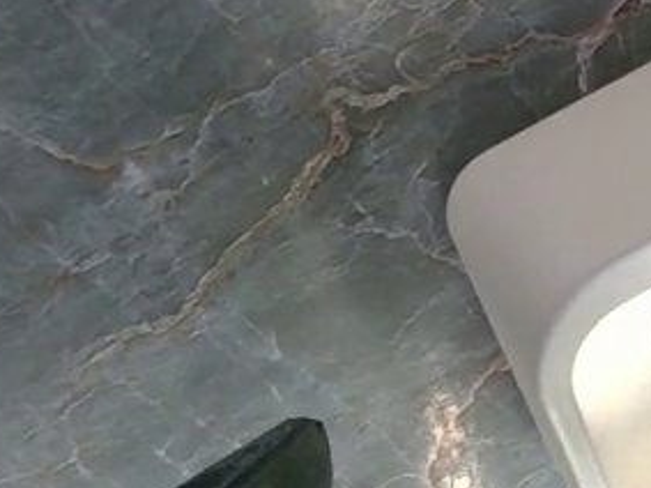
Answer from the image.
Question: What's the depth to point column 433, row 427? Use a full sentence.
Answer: The depth of point column 433, row 427 is 20.6 cm.

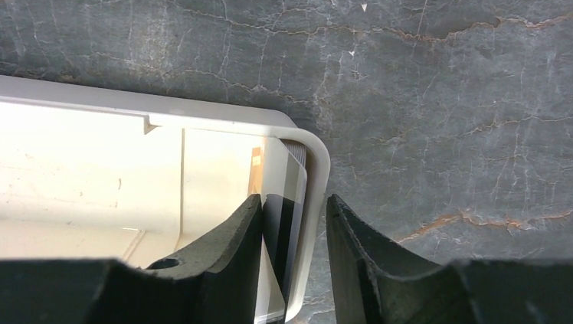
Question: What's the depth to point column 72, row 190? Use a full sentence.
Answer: The depth of point column 72, row 190 is 19.3 cm.

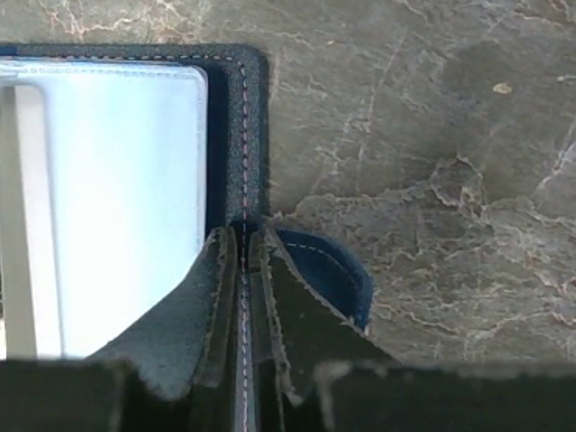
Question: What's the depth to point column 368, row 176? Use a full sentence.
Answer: The depth of point column 368, row 176 is 14.9 cm.

